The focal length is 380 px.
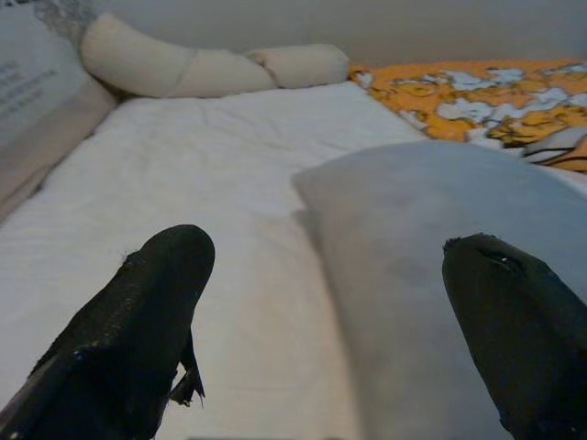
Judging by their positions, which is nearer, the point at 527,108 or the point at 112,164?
the point at 112,164

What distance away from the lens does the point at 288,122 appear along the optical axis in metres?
0.848

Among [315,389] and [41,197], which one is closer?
[315,389]

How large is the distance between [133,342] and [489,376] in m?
0.071

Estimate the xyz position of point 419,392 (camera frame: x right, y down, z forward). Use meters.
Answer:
(0.059, 0.083, 0.181)

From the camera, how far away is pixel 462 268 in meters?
0.093

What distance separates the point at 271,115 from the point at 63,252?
0.553m

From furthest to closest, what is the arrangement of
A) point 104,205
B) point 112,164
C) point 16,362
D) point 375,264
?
point 112,164, point 104,205, point 16,362, point 375,264

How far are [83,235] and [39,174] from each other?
22.9 centimetres

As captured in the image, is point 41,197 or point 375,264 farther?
point 41,197

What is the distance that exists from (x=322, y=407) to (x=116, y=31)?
3.350 ft

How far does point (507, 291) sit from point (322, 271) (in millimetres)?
354

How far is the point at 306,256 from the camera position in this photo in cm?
45.1

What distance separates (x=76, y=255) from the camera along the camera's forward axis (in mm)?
457

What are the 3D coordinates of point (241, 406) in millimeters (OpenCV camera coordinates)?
(-42, 144, 292)

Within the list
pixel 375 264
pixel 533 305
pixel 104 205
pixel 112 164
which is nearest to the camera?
pixel 533 305

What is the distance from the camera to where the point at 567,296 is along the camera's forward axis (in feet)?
0.225

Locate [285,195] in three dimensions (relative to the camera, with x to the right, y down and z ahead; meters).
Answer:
(-0.016, -0.038, 0.576)

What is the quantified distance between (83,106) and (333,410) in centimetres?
86.0

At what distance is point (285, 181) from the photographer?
0.616m

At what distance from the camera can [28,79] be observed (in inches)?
27.71

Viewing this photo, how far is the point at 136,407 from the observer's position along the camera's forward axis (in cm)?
6.5

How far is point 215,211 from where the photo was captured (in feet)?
1.767
